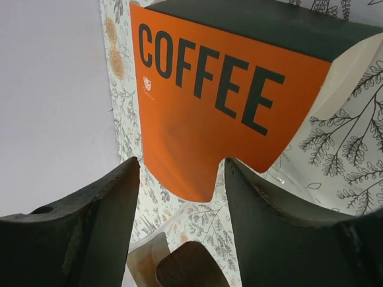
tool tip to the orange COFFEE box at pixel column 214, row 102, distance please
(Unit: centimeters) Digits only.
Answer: 4.7
